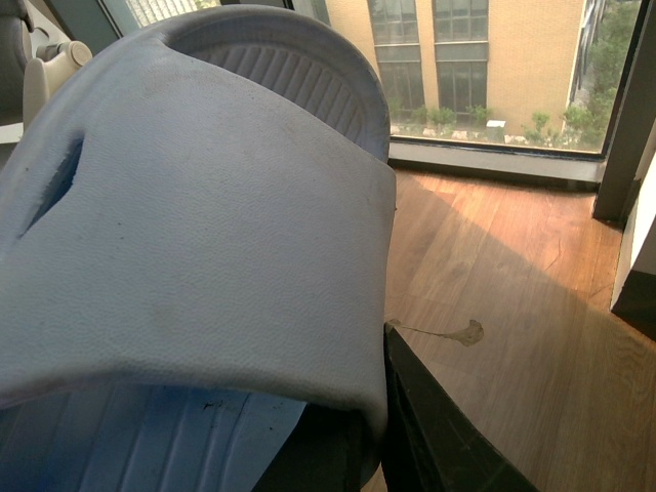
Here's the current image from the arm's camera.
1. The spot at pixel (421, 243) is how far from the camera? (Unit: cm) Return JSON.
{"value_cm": 90.5}
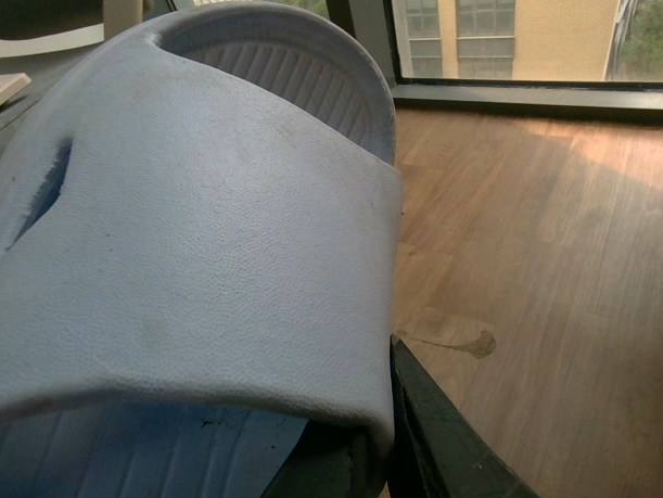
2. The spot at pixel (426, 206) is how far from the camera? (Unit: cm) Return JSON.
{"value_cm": 89.0}
